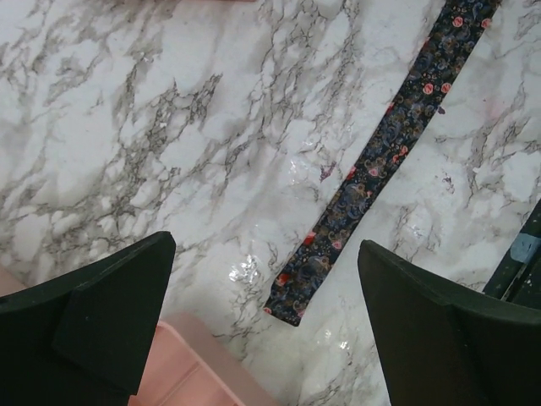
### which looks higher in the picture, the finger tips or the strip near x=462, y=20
the strip near x=462, y=20

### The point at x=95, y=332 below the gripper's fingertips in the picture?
yep

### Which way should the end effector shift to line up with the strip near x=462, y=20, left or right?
right

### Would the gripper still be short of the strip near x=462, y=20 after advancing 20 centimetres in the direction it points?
yep

